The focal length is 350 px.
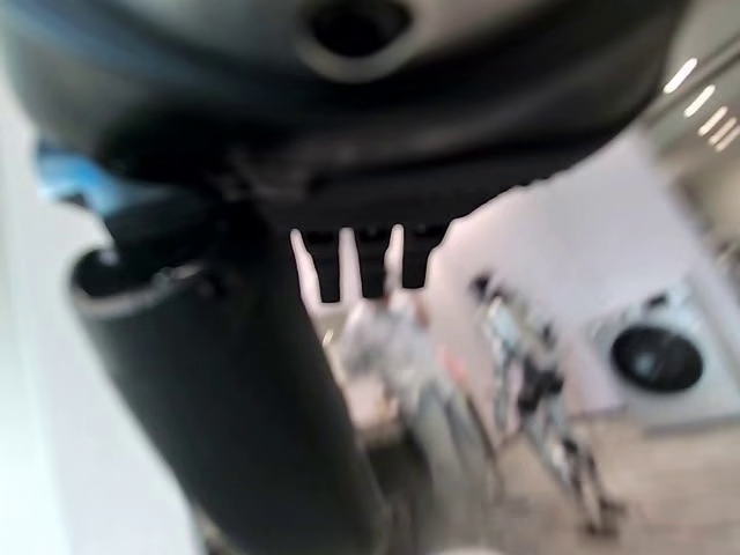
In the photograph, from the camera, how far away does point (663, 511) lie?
1204 mm

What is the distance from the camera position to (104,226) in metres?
0.056

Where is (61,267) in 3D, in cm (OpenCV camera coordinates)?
(-29.0, -2.1, 32.9)

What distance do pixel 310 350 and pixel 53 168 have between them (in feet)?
0.173

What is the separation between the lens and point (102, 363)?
0.205ft

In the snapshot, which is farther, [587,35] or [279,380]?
[279,380]

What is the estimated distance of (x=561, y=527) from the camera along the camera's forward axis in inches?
53.02

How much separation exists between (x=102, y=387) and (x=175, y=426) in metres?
0.319

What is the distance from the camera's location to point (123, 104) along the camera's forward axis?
46mm

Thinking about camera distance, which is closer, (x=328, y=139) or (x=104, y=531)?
(x=328, y=139)

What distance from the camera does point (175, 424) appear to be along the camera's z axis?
68mm

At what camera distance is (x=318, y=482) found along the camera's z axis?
0.082 m

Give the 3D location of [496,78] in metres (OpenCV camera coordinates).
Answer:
(0.018, -0.029, 0.049)

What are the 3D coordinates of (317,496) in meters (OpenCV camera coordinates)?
(-0.012, 0.049, 0.083)

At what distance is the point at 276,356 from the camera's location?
0.069m

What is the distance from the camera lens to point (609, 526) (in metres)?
1.248

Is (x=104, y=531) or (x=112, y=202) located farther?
(x=104, y=531)

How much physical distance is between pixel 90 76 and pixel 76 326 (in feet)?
1.195

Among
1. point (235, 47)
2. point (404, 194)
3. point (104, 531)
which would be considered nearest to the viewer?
point (235, 47)

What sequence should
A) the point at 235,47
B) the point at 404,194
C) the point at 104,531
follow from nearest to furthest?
the point at 235,47
the point at 404,194
the point at 104,531

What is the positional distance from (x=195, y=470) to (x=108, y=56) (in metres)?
0.075

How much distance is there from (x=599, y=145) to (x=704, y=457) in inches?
78.13

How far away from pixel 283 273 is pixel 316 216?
1.3 cm
